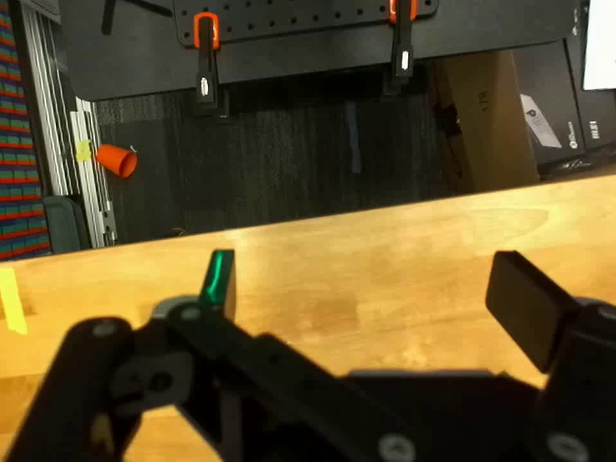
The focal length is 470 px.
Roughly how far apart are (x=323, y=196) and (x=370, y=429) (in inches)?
50.35

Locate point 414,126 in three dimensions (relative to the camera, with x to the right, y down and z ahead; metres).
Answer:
(0.292, -0.289, 1.316)

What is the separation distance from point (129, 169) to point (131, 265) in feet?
2.597

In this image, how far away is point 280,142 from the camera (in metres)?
1.329

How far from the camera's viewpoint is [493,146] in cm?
101.0

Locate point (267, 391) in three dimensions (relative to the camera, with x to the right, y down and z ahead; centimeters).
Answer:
(-0.7, 2.8, 8.2)

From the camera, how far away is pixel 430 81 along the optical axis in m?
1.279

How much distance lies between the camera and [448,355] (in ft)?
1.863

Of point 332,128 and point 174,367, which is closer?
point 174,367

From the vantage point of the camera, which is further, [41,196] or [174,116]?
[174,116]

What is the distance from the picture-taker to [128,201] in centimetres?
135.8

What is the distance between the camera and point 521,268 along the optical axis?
0.146 m

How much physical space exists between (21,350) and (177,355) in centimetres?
60.2

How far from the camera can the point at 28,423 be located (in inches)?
3.03

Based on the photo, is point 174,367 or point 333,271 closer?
point 174,367

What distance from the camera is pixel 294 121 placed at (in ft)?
4.336

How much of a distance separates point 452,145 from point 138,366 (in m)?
1.219

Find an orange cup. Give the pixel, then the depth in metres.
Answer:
[117,160], 1.230 metres
